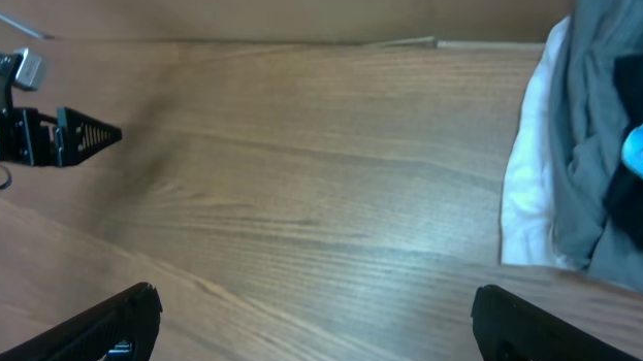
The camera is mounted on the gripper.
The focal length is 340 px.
farther one between the spot at (549,48) and the spot at (348,96): The spot at (348,96)
closer to camera (the spot at (340,256) vs the spot at (110,244)): The spot at (340,256)
closer to viewer the spot at (318,219) vs the spot at (162,32): The spot at (318,219)
the spot at (224,161) camera range: 0.509 m
dist the spot at (162,32) to the spot at (348,96): 0.378 m
3D distance between the spot at (224,161) and the spot at (340,256): 0.231 m
Euclidean the spot at (110,244)–the spot at (549,48): 0.675 m
